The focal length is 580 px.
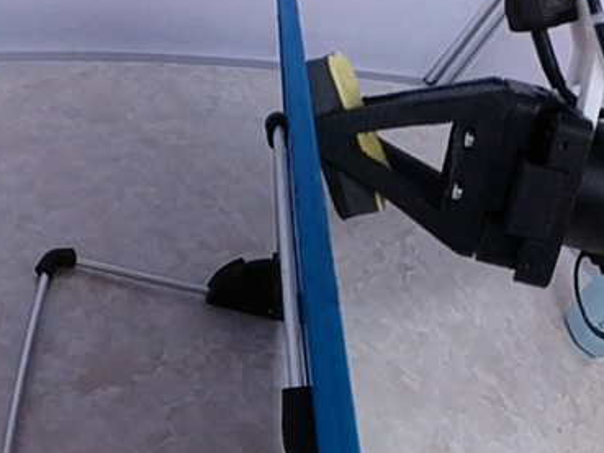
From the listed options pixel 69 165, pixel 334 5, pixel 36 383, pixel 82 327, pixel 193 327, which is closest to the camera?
pixel 36 383

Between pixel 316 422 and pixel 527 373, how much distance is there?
1.398ft

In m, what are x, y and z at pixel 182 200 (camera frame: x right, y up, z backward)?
(-0.082, 0.019, -0.393)

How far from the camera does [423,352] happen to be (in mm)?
405

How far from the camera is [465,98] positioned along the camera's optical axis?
0.20 m

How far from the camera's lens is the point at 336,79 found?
0.738 ft

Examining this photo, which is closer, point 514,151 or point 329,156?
point 514,151

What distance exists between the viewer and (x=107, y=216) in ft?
1.15

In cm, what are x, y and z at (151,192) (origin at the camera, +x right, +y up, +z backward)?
(-10.2, 2.4, -38.4)

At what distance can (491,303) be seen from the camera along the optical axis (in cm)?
49.4

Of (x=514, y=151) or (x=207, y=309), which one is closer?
(x=514, y=151)

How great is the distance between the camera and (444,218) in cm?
21.3

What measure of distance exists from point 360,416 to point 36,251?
0.22 meters

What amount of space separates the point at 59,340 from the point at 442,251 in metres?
0.34

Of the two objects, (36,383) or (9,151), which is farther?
(9,151)

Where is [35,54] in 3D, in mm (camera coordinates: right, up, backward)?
(-230, 150, -450)

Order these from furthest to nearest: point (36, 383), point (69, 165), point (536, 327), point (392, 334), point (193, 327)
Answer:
point (536, 327) > point (392, 334) > point (69, 165) > point (193, 327) > point (36, 383)

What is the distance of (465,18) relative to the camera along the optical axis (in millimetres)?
763

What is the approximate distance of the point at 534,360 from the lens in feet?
1.53

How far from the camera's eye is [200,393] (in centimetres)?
29.7

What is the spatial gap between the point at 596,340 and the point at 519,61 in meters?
0.45

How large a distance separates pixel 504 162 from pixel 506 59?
66.8 centimetres

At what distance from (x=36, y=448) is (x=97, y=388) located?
4.6 cm
